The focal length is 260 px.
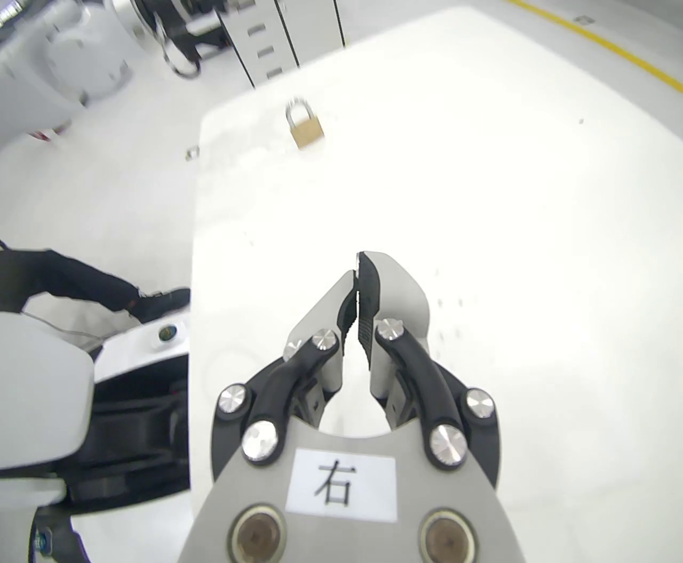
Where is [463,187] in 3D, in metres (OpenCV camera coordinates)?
(0.130, -0.088, 0.273)

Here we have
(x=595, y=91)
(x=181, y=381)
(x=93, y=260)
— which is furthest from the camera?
(x=93, y=260)

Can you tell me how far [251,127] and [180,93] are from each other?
277.9 centimetres

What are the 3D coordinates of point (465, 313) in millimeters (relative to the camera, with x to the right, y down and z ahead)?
(103, 38, 214)

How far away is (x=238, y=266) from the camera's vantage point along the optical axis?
0.320 m

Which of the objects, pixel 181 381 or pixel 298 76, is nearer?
pixel 298 76

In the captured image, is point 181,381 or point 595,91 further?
point 181,381

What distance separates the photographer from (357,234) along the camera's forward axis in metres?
0.286

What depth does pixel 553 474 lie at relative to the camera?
5.91 inches

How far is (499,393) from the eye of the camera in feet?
0.594

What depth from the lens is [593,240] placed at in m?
0.209

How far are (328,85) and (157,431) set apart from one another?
2.833ft

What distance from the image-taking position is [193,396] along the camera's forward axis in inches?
10.10

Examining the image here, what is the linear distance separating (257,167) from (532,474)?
18.51 inches

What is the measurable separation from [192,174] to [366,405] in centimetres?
193.2

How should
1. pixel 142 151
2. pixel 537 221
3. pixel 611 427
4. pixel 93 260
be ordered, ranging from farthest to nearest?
pixel 142 151 → pixel 93 260 → pixel 537 221 → pixel 611 427

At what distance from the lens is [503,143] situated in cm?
28.5

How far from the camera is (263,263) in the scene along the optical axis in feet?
1.018

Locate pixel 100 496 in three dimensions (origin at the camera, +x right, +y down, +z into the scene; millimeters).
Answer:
(-565, 527, 492)

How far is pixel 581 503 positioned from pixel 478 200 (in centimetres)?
25.2

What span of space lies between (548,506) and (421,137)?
375 mm

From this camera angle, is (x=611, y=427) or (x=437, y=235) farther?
(x=437, y=235)

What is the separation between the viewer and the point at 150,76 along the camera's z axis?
2728mm
